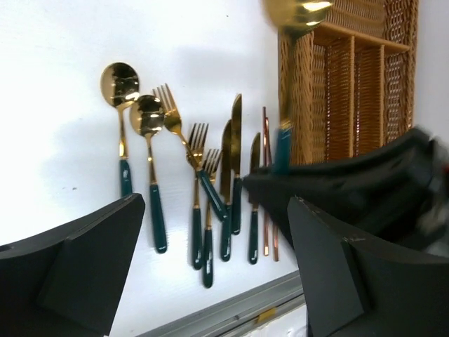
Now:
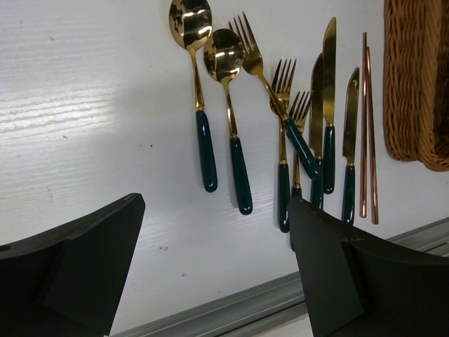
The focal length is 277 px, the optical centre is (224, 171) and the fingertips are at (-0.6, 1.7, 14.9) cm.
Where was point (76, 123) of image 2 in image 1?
out of view
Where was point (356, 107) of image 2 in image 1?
[258, 163]
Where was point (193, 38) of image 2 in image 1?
[122, 100]
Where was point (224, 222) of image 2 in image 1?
[140, 260]
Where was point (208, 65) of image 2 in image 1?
[133, 122]
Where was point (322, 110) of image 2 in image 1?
[230, 164]
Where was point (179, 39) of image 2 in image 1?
[109, 100]
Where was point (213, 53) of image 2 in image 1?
[138, 113]
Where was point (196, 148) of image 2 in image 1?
[117, 191]
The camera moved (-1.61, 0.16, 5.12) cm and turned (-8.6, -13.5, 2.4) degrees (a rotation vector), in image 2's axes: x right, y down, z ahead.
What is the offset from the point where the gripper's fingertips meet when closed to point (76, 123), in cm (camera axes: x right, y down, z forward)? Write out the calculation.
Match in image 1: out of view, so can't triangulate
Estimated depth ≈ 23.6 cm
Right of the camera ≈ -12.8 cm
Down from the camera ≈ -4.1 cm
From the fingertips = (right, down, depth) − fingertips = (-12.8, -4.1, 23.6) − (-0.6, 1.7, 14.9) = (-12.2, -5.8, 8.7) cm
Between the fingers? no
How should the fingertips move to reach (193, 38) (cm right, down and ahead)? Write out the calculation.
Match in image 1: (122, 100)
Lens distortion: small
Corrected for the turn = (122, 100) rotated by (8.6, 13.5, -2.4) degrees = (185, 62)
Shift in y = 62 − 38 = 24 px
Pixels from centre = 62 − 171 = -109 px
Depth = (focal length × move down − pixels from centre × move ahead) ÷ shift = (277 × 0.16 − (-109) × 5.12) ÷ 24 = (44.32 − (-558.08)) ÷ 24 = 602.4 ÷ 24 = 25.1 cm
Right of the camera = (x − centre x) × depth ÷ focal length = (193 − 224) × 25.1 ÷ 277 = -2.8 cm
Down from the camera = (y − centre y) × depth ÷ focal length = (38 − 171) × 25.1 ÷ 277 = -12.1 cm
From the fingertips = (right, down, depth) − fingertips = (-2.8, -12.1, 25.1) − (-0.6, 1.7, 14.9) = (-2.2, -13.8, 10.2) cm
Between the fingers? no
